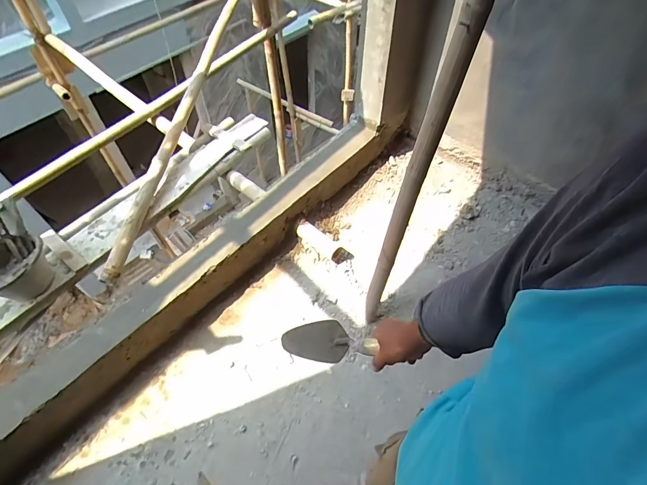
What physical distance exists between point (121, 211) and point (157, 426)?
868 millimetres

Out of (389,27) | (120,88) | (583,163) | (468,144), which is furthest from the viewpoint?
(120,88)

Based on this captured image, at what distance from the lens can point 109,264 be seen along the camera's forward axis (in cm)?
140.7

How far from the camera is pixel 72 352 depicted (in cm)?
116.5

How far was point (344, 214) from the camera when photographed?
1.859m

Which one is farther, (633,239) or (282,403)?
(282,403)

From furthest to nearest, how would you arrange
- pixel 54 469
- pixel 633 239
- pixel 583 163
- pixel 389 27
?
pixel 583 163, pixel 389 27, pixel 54 469, pixel 633 239

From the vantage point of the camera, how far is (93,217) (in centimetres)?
155.2

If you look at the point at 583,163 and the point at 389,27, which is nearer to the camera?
the point at 389,27

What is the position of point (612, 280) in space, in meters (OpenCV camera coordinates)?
(0.145, 0.019, 0.190)

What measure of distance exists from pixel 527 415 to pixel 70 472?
1459 mm

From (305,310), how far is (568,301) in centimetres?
134.4

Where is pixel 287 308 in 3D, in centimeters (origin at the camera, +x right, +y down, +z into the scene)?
(-14.2, 26.5, 151.5)

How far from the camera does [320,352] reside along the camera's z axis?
2.533 feet

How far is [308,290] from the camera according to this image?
1.582m

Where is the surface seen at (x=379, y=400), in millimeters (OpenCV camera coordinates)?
(199, 566, 1353)

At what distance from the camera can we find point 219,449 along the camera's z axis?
4.044 ft

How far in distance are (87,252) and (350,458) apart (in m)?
1.210

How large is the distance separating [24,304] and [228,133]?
3.508 feet

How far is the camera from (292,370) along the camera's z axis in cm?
140.2

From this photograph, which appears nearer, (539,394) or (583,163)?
(539,394)

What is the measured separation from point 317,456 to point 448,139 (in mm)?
1524

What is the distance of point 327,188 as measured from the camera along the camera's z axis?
172.4cm
